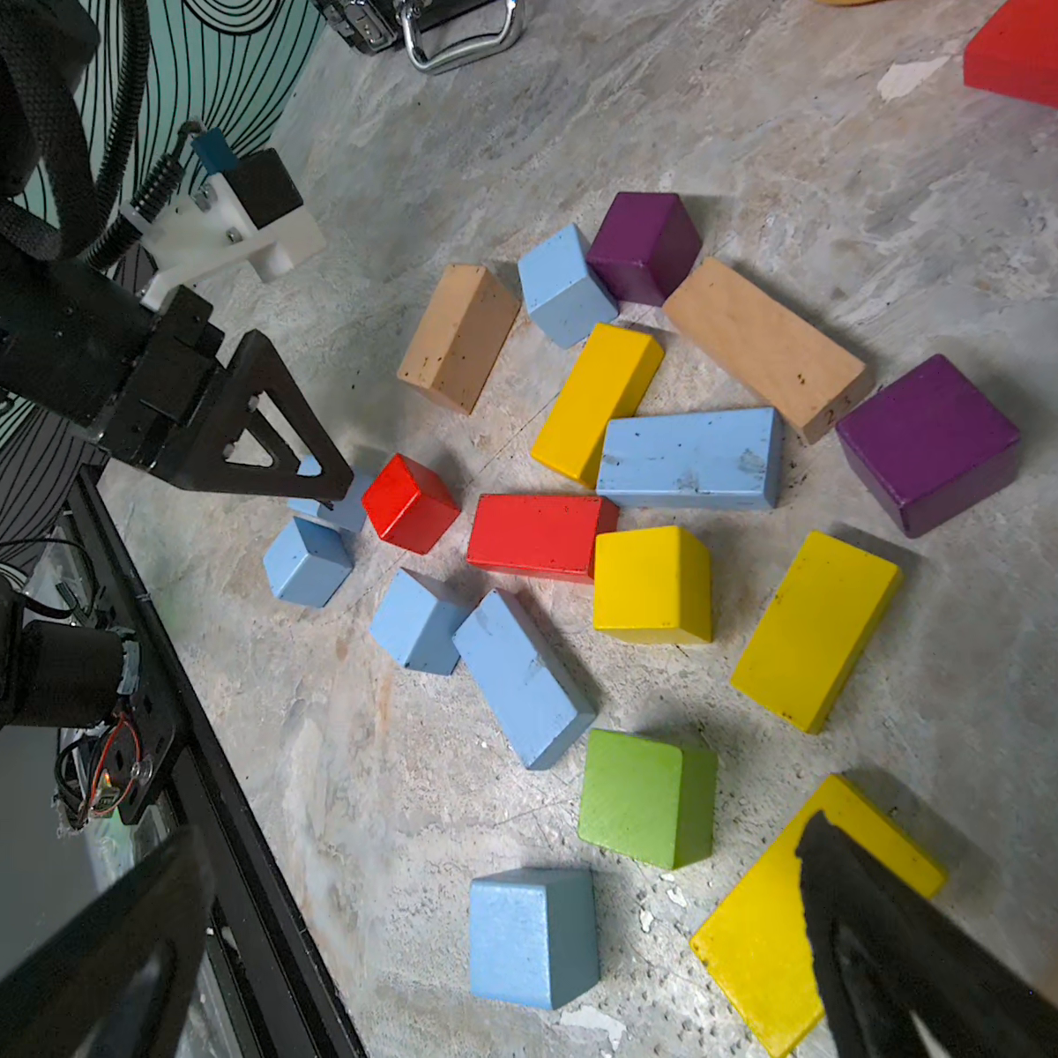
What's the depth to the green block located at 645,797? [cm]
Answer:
Approximately 16.8 cm.
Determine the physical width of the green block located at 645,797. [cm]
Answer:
roughly 4.0 cm
